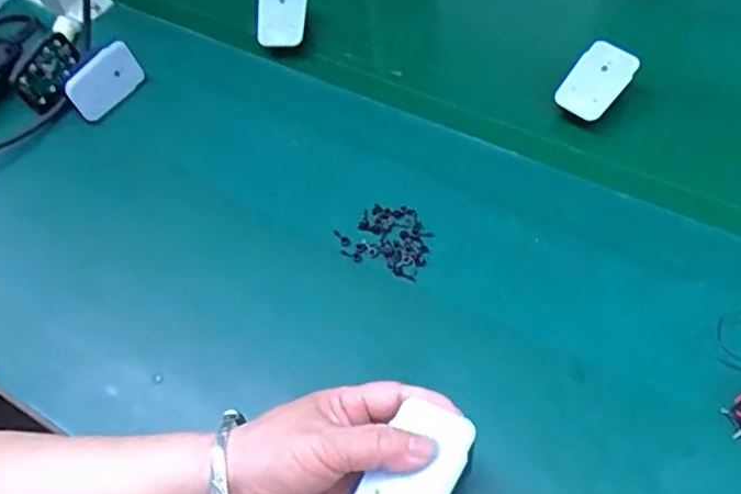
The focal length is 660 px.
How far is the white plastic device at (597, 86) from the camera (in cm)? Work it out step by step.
Endpoints: (620, 48), (572, 114)
True size ≈ 7.0 cm
Apparent size = √((620 - 572)² + (114 - 48)²) = 82 px
Distance = focal length · true size / apparent size = 660 · 7.0 / 82 = 56.3 cm
